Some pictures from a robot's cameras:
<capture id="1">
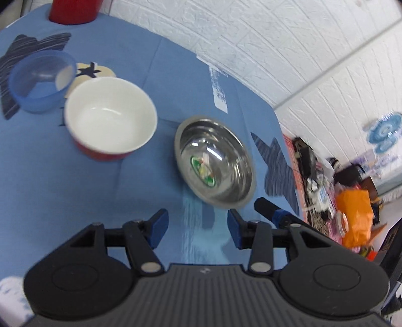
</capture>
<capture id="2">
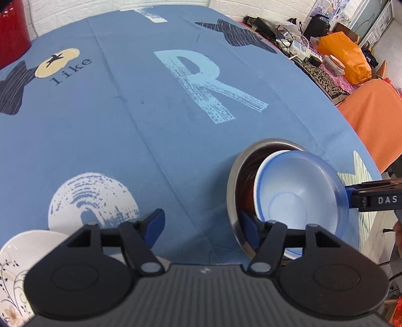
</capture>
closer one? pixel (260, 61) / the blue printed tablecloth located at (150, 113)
The blue printed tablecloth located at (150, 113) is closest.
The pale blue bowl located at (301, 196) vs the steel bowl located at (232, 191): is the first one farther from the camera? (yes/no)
Yes
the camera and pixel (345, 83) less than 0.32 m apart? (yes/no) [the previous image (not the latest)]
No
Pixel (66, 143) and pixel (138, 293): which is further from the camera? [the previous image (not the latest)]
Farther: pixel (66, 143)
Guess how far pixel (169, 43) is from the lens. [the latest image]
About 0.323 m.
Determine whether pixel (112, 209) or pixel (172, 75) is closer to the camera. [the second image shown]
Pixel (112, 209) is nearer.
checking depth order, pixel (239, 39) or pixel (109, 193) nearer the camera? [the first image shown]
The closer one is pixel (109, 193).
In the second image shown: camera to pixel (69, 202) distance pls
0.153 m.
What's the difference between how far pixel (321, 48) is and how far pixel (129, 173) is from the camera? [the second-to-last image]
0.208 m farther.
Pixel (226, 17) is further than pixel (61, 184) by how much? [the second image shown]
Pixel (226, 17) is farther by 0.354 m.
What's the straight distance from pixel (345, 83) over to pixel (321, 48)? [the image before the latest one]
Close to 0.208 m.
